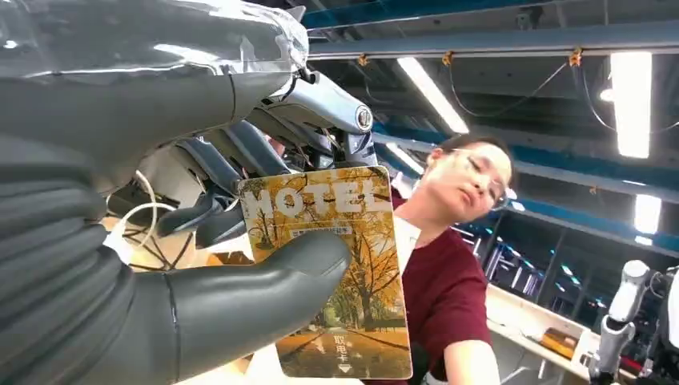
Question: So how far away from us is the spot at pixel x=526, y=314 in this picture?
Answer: ~2.47 meters

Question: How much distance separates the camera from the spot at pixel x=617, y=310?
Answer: ~1.49 meters

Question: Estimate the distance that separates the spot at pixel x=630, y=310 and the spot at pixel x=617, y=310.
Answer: ~0.04 meters

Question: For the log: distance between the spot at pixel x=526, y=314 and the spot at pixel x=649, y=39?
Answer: ~1.84 meters

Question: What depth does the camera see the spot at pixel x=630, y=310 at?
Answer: ~1.47 meters

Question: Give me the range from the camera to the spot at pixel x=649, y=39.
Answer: ~1.79 meters

